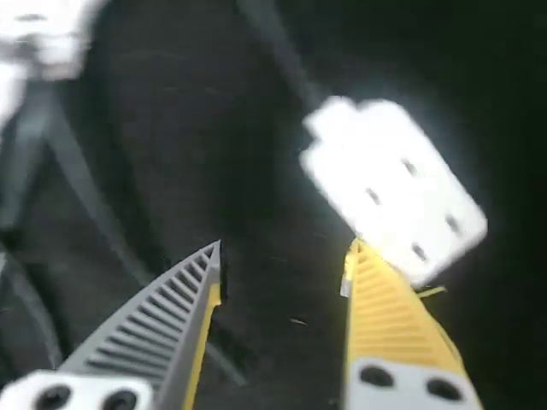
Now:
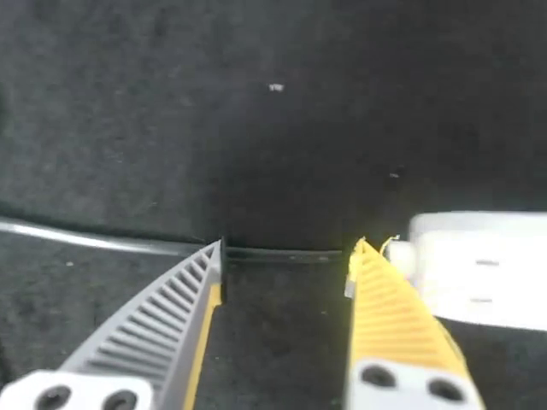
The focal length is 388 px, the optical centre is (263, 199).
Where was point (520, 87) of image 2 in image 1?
out of view
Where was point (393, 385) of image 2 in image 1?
on the gripper
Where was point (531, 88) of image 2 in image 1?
out of view
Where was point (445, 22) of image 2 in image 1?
out of view
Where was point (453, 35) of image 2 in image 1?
out of view
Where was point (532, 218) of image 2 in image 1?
out of view
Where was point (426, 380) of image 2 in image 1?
on the gripper
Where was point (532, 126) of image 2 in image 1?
out of view
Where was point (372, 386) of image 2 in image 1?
on the gripper
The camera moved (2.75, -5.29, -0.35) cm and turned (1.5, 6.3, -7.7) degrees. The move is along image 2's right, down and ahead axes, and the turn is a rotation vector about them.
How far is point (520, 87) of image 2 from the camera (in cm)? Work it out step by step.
In image 1: out of view, so can't triangulate
Estimated depth ≈ 12.3 cm
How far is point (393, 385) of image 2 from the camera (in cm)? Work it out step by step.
In image 1: it moves with the camera, so can't triangulate
Estimated depth ≈ 7.3 cm
